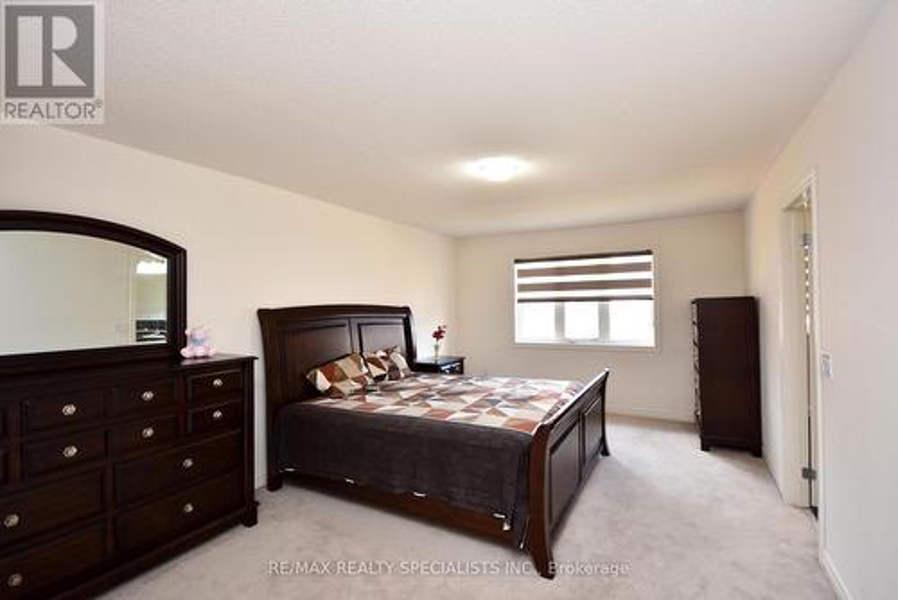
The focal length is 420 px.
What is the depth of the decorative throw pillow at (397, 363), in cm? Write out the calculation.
Edge pixels: (397, 347), (397, 378)
Physical span ~ 32.0 cm
Span in pixels = 378 - 347 = 31 px
Distance = focal length * physical span / span in pixels = 420 * 32.0 / 31 = 433.5 cm
